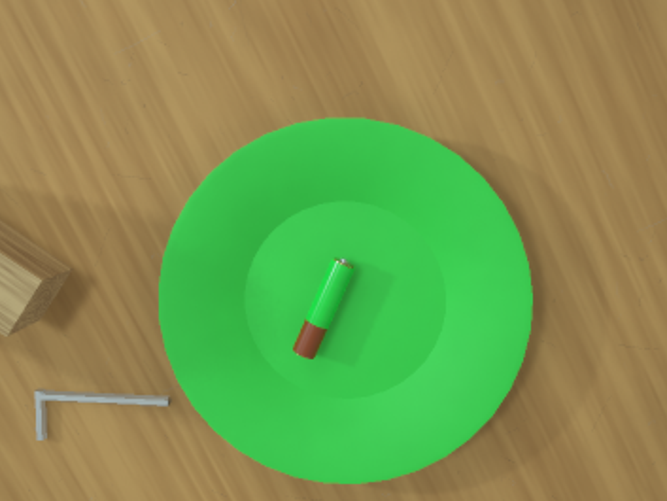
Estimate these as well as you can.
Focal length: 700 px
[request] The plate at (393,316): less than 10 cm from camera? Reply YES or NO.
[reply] NO
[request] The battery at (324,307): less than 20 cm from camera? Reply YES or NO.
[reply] NO
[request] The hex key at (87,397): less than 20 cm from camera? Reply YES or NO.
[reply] NO
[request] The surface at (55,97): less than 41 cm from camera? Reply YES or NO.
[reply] YES
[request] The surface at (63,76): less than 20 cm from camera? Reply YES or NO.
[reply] NO
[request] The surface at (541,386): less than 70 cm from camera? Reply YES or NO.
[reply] YES
